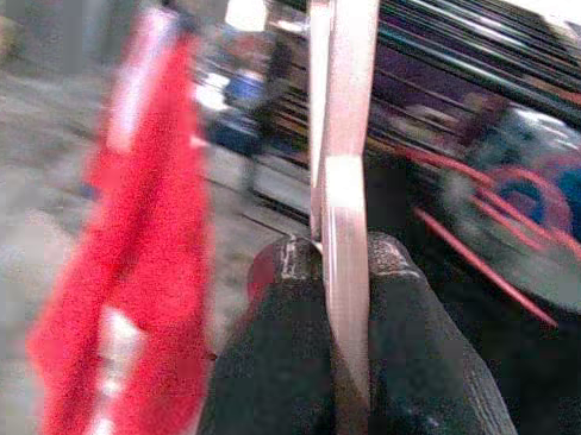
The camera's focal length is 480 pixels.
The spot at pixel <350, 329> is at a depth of 7 cm.
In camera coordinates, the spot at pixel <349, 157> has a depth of 7 cm.
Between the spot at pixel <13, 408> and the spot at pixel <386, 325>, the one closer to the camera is the spot at pixel <386, 325>.
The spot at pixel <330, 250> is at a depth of 7 cm.
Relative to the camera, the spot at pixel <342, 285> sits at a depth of 7 cm.
